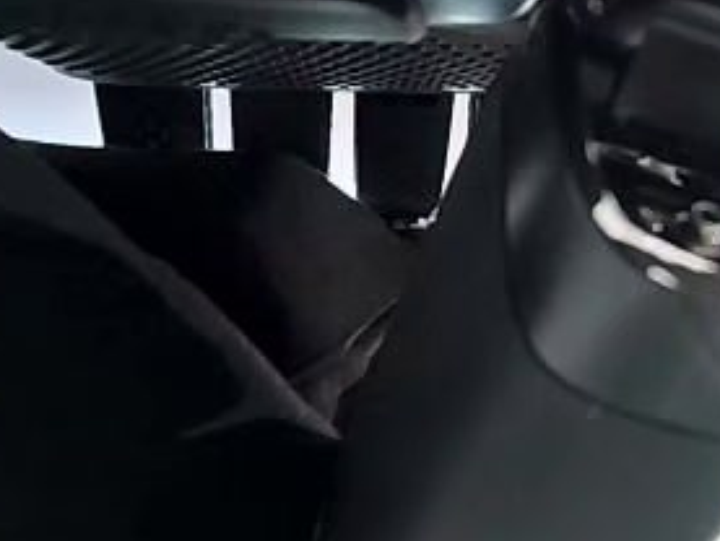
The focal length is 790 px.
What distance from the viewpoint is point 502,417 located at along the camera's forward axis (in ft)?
0.238

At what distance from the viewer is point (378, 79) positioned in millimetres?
128

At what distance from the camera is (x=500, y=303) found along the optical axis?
0.071m

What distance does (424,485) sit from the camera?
0.082 metres

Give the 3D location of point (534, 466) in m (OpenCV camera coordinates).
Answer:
(0.017, 0.019, 0.075)

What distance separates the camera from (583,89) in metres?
0.066

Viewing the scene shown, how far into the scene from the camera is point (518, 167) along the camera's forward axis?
0.232ft

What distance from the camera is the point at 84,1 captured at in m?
0.070

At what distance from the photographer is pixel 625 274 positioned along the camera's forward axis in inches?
2.50

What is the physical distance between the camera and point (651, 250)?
6.4cm

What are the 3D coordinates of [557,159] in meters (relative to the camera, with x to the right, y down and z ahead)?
(0.017, -0.010, 0.067)

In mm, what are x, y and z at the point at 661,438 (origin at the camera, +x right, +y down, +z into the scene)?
(27, 15, 70)
